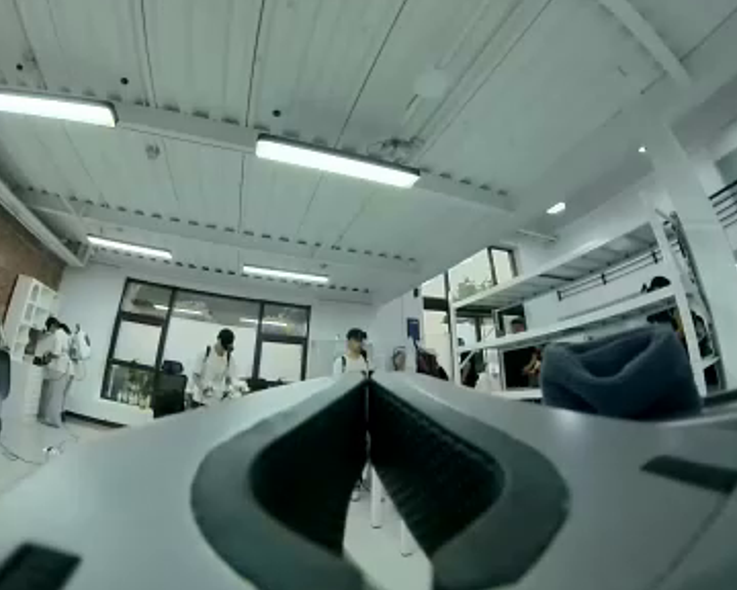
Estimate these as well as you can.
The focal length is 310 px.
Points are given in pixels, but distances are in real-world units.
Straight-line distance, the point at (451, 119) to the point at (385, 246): 235 centimeters.
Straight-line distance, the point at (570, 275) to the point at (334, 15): 250 centimeters.
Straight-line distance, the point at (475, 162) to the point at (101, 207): 445 centimeters.
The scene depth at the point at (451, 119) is 200 centimeters.
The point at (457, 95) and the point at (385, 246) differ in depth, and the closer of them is the point at (457, 95).
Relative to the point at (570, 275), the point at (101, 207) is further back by 83 centimeters.
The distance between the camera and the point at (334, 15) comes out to 122 centimeters.
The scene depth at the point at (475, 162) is 248 centimeters.
